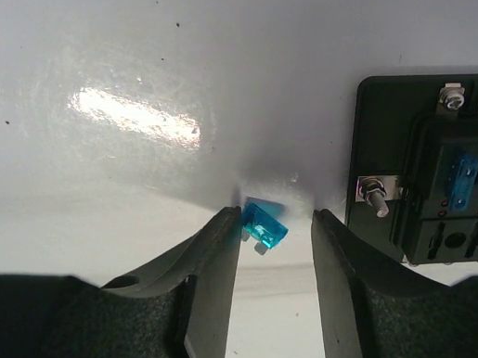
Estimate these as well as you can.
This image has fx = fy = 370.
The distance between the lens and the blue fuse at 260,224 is fifteen centimetres.
